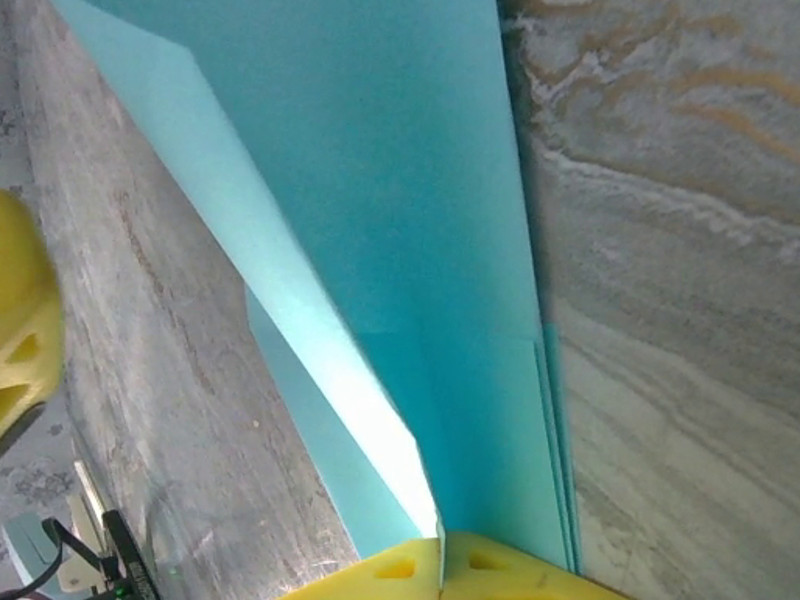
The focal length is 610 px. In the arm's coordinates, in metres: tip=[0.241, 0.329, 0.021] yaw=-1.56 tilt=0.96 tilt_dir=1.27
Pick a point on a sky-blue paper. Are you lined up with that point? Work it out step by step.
Sky-blue paper: pixel (319, 102)
Going straight down, the gripper lands at: (471, 553)
Offset right in the image ≈ -0.017 m
Offset up in the image ≈ 0.069 m
Image right, in the arm's axes = (cos(yaw), sin(yaw)) = (cos(-1.56), sin(-1.56)) = (0.011, -1.000)
Image up, in the arm's axes = (-sin(yaw), cos(yaw)) = (1.000, 0.011)
Move = offset right · image right + offset up · image up = -0.017 · (0.011, -1.000) + 0.069 · (1.000, 0.011) = (0.069, 0.018) m
Goal = tip + move = (0.241, 0.329) + (0.069, 0.018) = (0.310, 0.347) m
Length of the move = √(0.069² + 0.018²) = 0.071 m
Lined up (within 0.02 m)? 0.071 ≥ 0.02, so no
